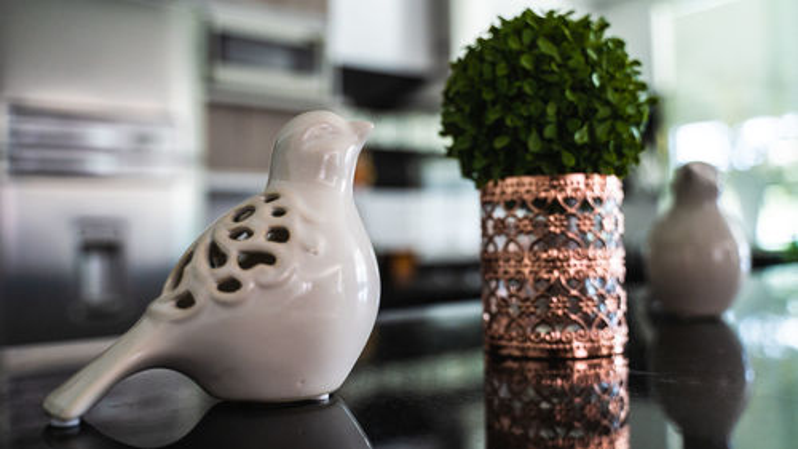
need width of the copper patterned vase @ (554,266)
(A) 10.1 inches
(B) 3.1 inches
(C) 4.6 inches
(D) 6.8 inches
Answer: B
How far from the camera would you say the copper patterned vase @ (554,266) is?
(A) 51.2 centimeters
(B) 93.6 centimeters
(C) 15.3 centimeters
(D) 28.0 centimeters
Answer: A
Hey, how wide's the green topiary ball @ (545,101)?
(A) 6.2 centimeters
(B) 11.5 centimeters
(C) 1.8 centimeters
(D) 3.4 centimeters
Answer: B
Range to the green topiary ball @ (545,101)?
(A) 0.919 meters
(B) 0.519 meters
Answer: B
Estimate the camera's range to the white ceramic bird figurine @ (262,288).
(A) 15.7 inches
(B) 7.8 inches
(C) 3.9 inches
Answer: A
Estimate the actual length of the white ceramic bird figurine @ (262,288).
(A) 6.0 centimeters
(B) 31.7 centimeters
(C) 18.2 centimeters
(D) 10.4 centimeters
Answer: C
